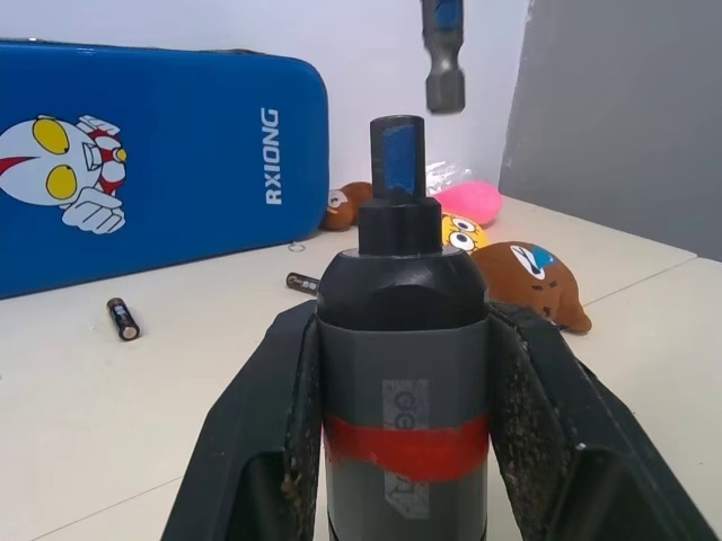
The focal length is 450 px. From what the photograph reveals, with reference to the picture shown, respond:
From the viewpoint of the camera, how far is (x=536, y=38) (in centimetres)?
76.6

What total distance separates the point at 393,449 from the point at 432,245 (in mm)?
39

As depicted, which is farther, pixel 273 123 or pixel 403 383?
pixel 273 123

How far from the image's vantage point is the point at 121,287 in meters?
0.385

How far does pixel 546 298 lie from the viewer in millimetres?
327

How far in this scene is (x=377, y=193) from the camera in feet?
0.293

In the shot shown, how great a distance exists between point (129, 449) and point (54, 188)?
0.231 metres

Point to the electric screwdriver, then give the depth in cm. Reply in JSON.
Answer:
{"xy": [404, 396], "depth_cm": 7.9}

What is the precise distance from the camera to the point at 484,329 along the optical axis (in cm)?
8.3

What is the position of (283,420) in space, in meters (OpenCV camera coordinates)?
(-0.011, 0.021, 0.063)

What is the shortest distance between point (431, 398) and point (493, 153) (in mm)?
852

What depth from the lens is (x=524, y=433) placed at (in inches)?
2.72

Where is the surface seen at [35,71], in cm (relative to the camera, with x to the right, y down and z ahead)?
(-23.4, -14.5, 32.1)

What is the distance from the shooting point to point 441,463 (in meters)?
0.081

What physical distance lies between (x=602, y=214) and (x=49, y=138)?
779 millimetres

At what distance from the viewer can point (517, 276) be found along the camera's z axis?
13.15 inches

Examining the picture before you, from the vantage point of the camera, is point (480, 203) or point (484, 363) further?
point (480, 203)

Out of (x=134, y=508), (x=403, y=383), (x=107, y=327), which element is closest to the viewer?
(x=403, y=383)
